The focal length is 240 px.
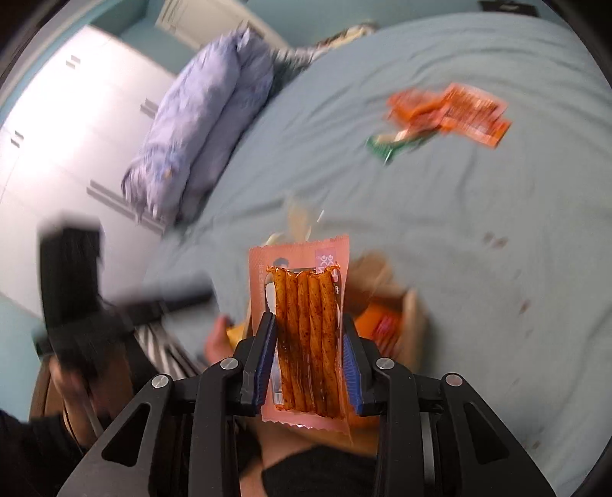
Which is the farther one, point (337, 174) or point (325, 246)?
point (337, 174)

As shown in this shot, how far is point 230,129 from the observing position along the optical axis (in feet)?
2.425

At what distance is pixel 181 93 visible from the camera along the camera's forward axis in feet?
1.942

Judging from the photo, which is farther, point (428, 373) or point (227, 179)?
point (227, 179)

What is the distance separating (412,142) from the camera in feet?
0.848

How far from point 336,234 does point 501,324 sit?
0.200 m

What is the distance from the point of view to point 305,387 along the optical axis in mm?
115

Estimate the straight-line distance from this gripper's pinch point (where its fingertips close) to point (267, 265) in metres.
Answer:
0.041

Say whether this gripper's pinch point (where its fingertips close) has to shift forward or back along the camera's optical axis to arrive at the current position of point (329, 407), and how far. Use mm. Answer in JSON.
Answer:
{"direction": "back", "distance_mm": 21}

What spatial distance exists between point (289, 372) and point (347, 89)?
549 mm

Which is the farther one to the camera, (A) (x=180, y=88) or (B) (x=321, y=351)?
(A) (x=180, y=88)

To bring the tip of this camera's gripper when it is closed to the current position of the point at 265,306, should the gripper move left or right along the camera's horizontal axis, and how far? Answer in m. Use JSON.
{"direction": "left", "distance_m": 0.024}

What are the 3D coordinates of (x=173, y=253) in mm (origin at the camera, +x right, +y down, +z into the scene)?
(-416, -22, 660)

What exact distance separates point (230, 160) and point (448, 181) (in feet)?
2.159

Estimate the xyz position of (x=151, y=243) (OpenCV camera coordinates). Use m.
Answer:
(-1.262, -0.135, 1.639)

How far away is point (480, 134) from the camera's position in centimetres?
19.4

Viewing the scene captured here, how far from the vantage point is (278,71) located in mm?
807

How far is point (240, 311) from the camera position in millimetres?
327

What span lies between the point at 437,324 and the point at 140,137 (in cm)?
208.6

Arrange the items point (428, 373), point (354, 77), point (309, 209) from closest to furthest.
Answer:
point (428, 373) < point (309, 209) < point (354, 77)

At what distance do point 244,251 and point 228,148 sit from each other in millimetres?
558

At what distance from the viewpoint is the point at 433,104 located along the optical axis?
248 millimetres

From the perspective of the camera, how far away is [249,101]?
2.477ft

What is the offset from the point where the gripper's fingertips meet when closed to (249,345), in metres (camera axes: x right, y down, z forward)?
(-0.025, -0.001, -0.035)

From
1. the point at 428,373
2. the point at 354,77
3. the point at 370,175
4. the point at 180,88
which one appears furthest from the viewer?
the point at 180,88

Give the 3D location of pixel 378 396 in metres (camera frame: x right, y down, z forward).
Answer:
(0.023, 0.044, 0.065)

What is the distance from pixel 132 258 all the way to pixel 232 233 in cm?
169.9
